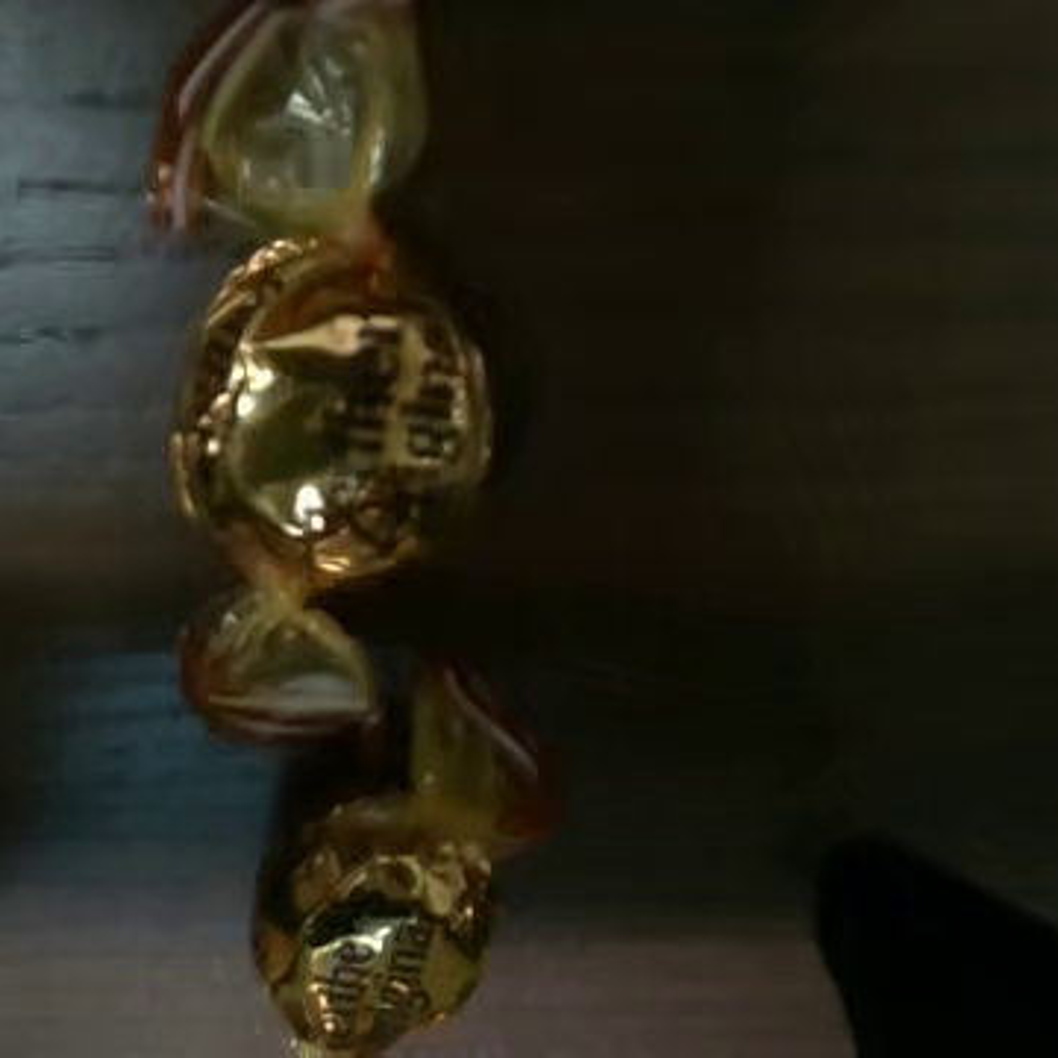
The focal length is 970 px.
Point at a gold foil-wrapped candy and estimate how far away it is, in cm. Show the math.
Location: (295, 119)
Endpoints: (163, 123), (424, 123)
Size in the image = 424 - 163 = 261 px
Actual size: about 1.8 cm
Distance from the camera = focal length * actual size / size in the image = 970 * 1.8 / 261 = 6.7 cm
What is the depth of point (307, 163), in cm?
6.4
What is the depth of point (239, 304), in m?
0.066
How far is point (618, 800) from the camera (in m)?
0.094
